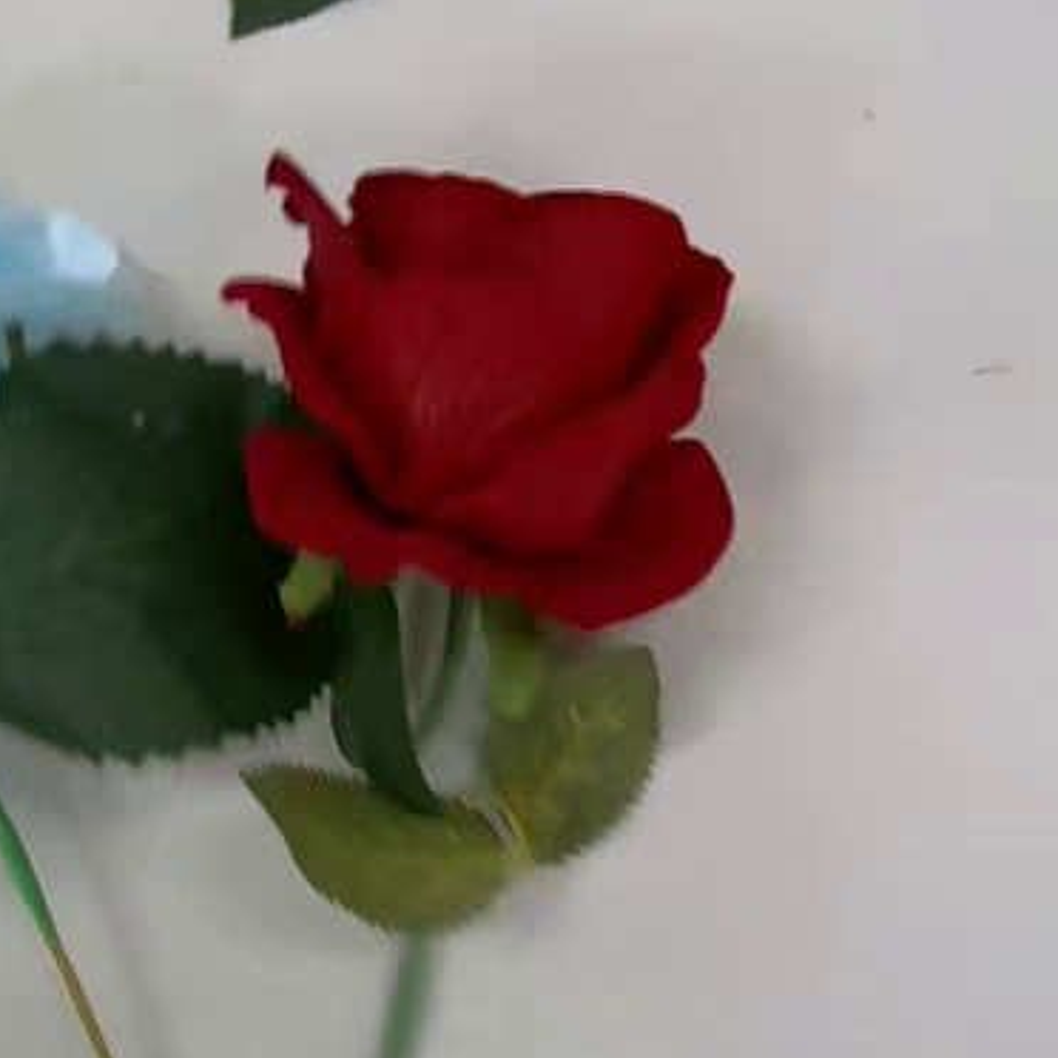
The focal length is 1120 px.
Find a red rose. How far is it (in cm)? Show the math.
Pixel: (462, 382)
Endpoints: (457, 590), (504, 189)
Apparent span = √((504 - 457)² + (590 - 189)²) = 404 px
Physical span ≈ 6.3 cm
Distance = focal length · physical span / apparent span = 1120 · 6.3 / 404 = 17.5 cm
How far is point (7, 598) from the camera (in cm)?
20.2
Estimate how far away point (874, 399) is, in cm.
21.7
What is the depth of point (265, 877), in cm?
24.5
